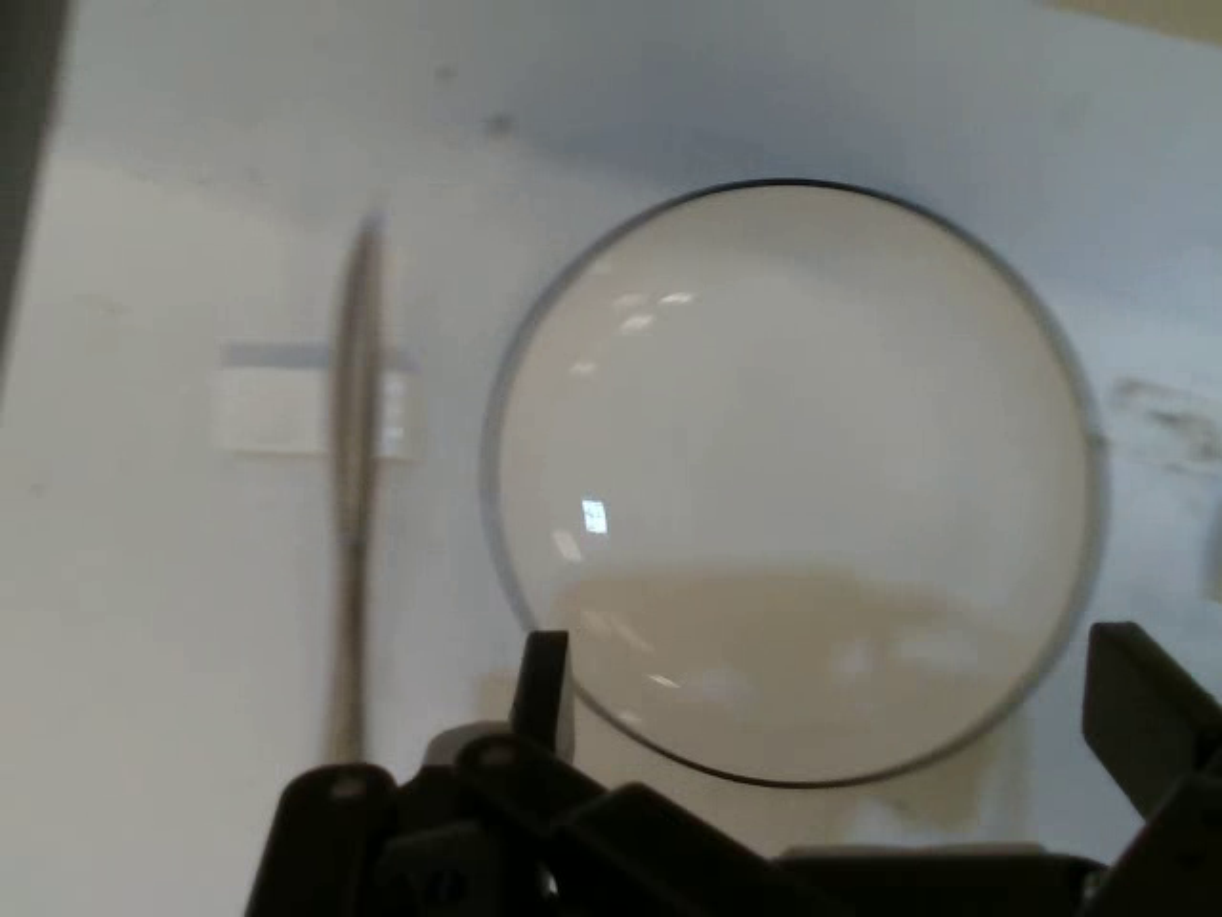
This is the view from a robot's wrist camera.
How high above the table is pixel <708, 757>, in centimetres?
1.5 cm

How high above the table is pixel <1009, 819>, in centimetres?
0.0 cm

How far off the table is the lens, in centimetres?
38.2 cm

